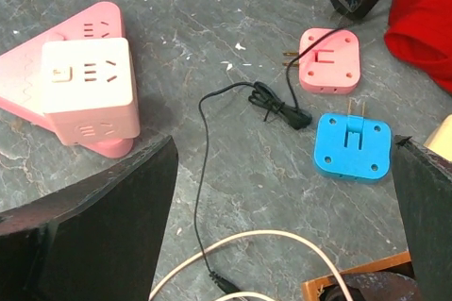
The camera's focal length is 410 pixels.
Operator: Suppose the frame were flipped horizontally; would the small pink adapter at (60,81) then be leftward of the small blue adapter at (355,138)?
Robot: No
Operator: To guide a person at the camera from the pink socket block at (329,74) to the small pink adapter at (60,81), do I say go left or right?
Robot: Left
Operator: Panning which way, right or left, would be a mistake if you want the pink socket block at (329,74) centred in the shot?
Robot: Left
